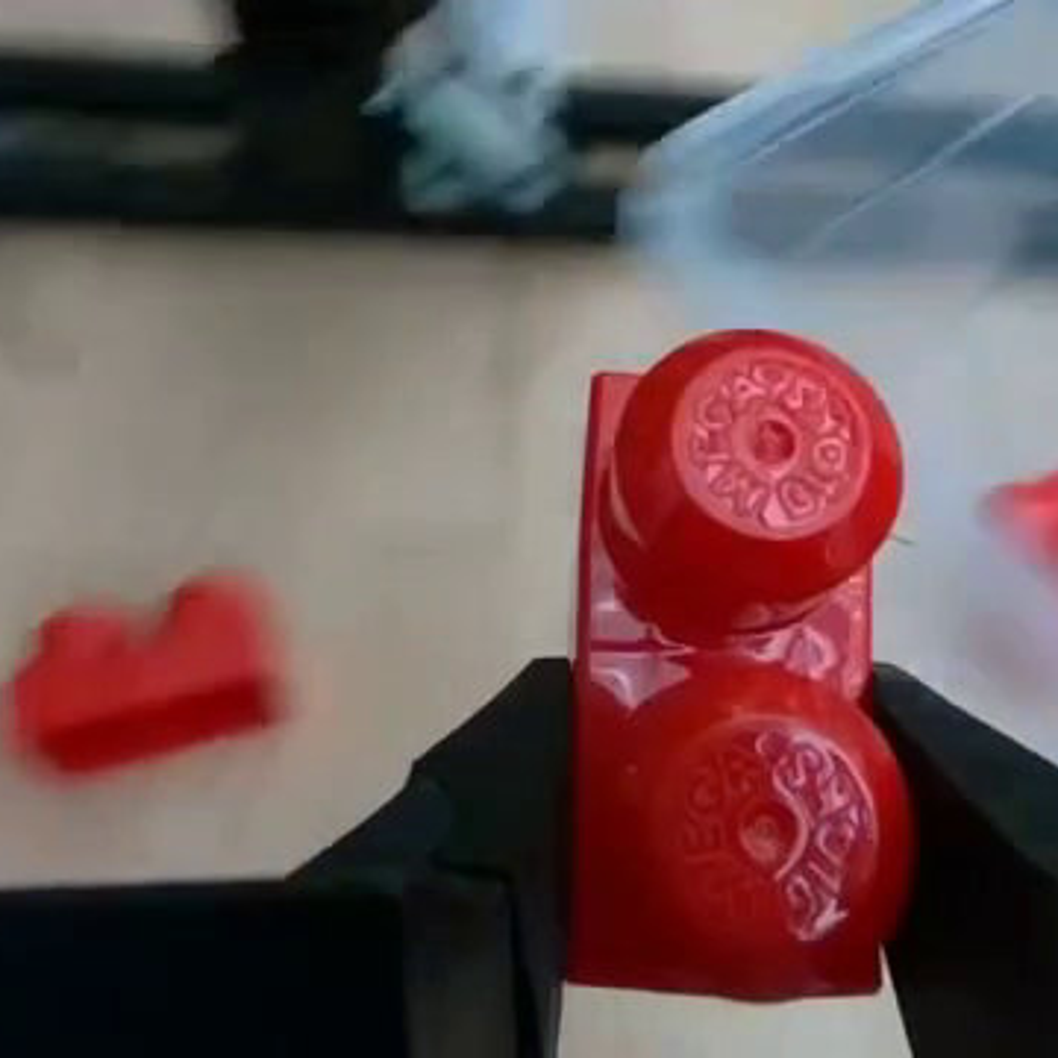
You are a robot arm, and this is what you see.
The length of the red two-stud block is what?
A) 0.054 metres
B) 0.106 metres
A
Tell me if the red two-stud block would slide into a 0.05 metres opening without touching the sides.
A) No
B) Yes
B
